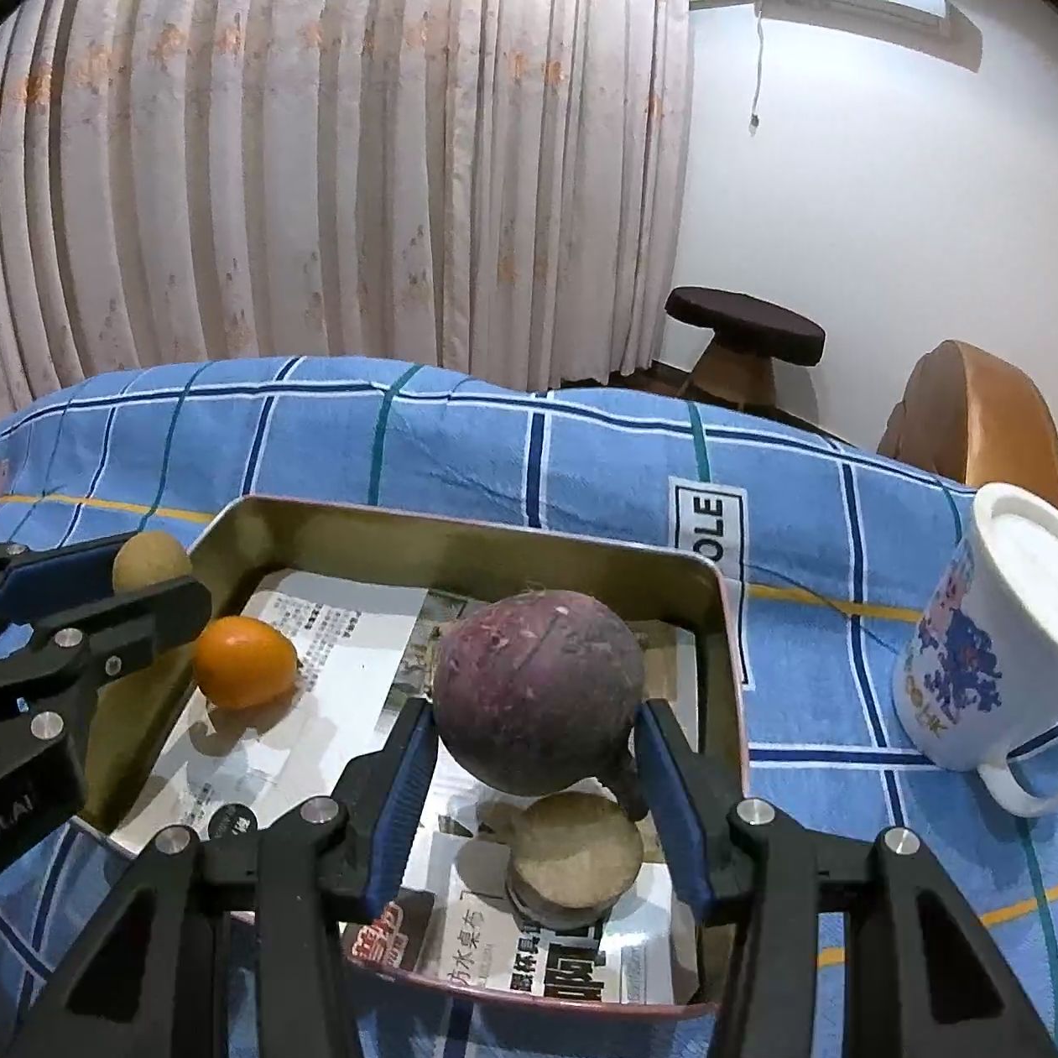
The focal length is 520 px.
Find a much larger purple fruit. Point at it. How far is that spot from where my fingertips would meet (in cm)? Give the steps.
Where the fingertips would meet: pixel (537, 720), depth ≈ 12.9 cm
Much larger purple fruit: pixel (538, 683), depth ≈ 9.7 cm
Forward = object depth - fingertip depth = 9.7 - 12.9 = -3.2 cm
Right of the fingertips ≈ 0.0 cm
Down from the fingertips ≈ -1.7 cm
Straight-line distance = √(forward² + right² + down²) = √((-3.2)² + 0.0² + (-1.7)²) = 3.6 cm
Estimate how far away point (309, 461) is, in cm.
23.6
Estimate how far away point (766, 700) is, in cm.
18.6
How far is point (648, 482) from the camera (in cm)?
21.7
